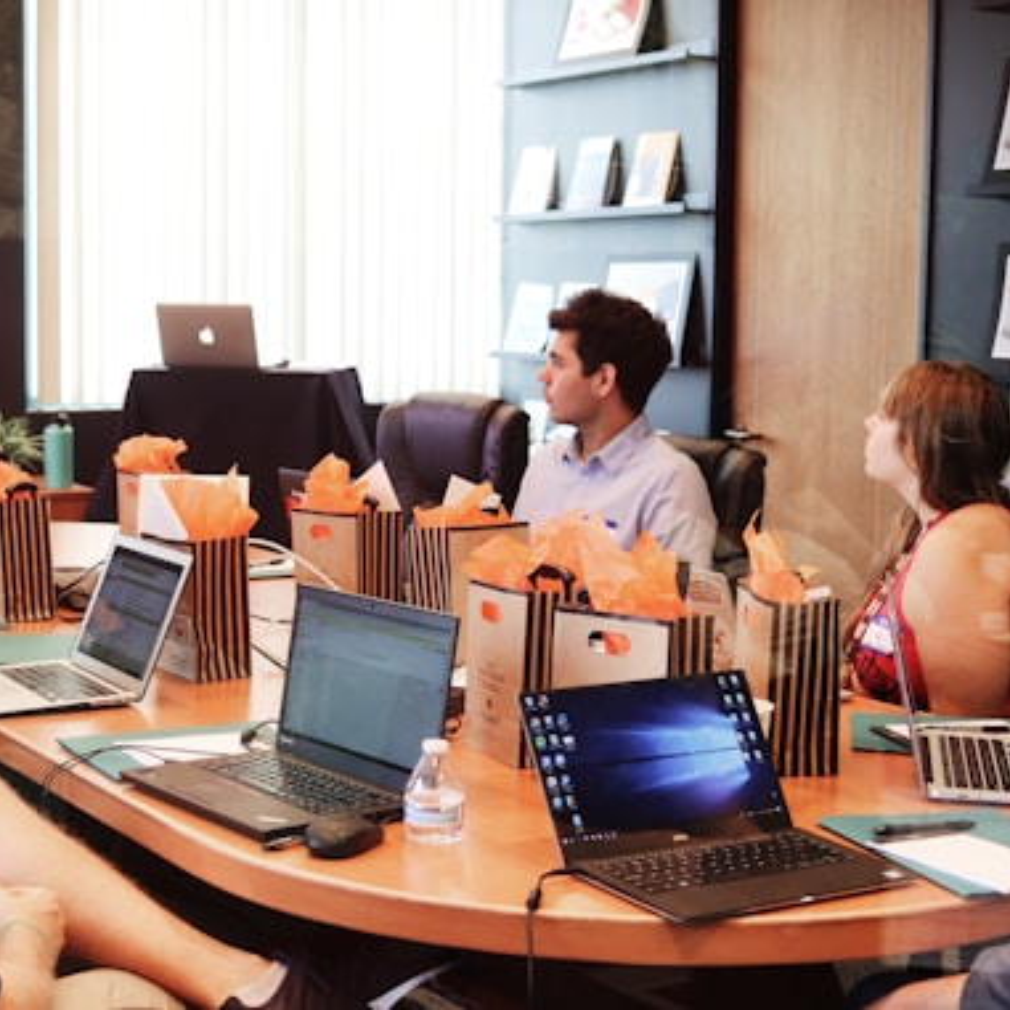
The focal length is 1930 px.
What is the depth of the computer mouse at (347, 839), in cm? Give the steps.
Opposite edges: (302, 841), (383, 832)
Actual size ≈ 9.2 cm
Size in the image = √((383 − 302)² + (841 − 832)²) = 81 px
Depth = focal length × actual size / size in the image = 1930 × 9.2 / 81 = 219.2 cm
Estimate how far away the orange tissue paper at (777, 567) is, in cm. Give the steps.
Opposite edges: (752, 519), (802, 601)
Actual size ≈ 12.8 cm
Size in the image = √((802 − 752)² + (601 − 519)²) = 96 px
Depth = focal length × actual size / size in the image = 1930 × 12.8 / 96 = 257.3 cm
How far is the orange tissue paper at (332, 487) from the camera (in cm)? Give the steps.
Opposite edges: (301, 498), (365, 498)
Actual size ≈ 11.7 cm
Size in the image = 365 − 301 = 64 px
Depth = focal length × actual size / size in the image = 1930 × 11.7 / 64 = 352.8 cm
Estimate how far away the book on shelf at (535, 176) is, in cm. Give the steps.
Opposite edges: (533, 145), (532, 214)
Actual size ≈ 26.1 cm
Size in the image = √((533 − 532)² + (214 − 145)²) = 69 px
Depth = focal length × actual size / size in the image = 1930 × 26.1 / 69 = 730.0 cm
